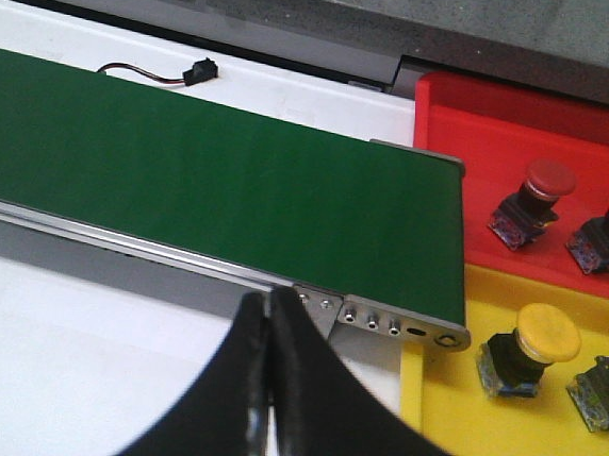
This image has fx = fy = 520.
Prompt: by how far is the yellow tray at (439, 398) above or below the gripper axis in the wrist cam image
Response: 19.1 cm down relative to the gripper axis.

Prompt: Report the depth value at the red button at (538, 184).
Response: About 40.8 cm from the camera.

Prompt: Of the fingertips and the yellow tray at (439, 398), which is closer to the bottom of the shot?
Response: The yellow tray at (439, 398) is closer to the bottom edge than the fingertips.

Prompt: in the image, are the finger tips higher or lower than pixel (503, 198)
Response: The finger tips are lower in the image.

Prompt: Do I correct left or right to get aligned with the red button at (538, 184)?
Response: The red button at (538, 184)? right.

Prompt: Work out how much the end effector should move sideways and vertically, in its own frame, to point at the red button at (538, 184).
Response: You'd move 20.6 cm right and 6.9 cm down.

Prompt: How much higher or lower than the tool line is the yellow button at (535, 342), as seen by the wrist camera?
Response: 12.7 cm down in the wrist view.

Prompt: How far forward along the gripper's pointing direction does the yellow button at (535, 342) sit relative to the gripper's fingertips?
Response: 16.8 cm more.

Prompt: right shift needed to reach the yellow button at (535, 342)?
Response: yes

